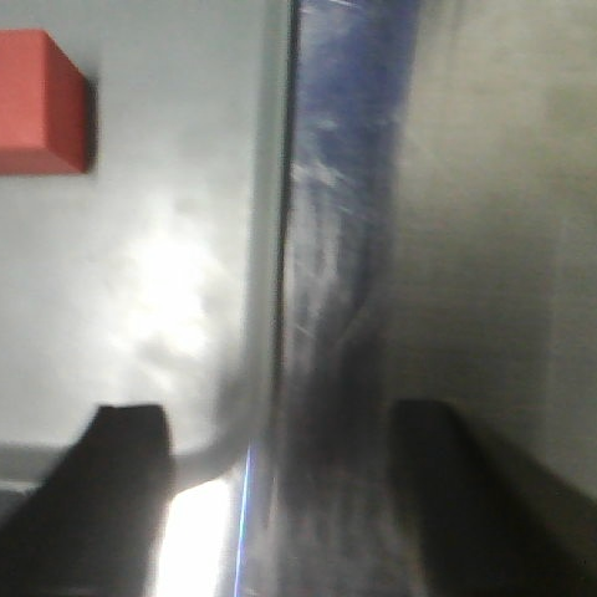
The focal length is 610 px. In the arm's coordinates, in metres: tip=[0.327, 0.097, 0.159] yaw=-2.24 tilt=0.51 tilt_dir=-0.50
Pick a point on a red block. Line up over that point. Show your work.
Red block: at (6, 90)
Spot straight below the gripper: (288, 400)
Error right in the picture ≈ -0.086 m
Error up in the picture ≈ 0.095 m
Picture right, in the arm's axes = (cos(yaw), sin(yaw)) = (cos(-2.24), sin(-2.24)) = (-0.620, -0.784)
Picture up, in the arm's axes = (-sin(yaw), cos(yaw)) = (0.784, -0.620)
Move = error right × picture right + error up × picture up = -0.086 × (-0.620, -0.784) + 0.095 × (0.784, -0.620) = (0.128, 0.009) m
Goal = tip + move = (0.327, 0.097) + (0.128, 0.009) = (0.455, 0.106) m
Length of the move = √(0.128² + 0.009²) = 0.128 m
Already lined up (within 0.02 m)? 0.128 ≥ 0.02, so no
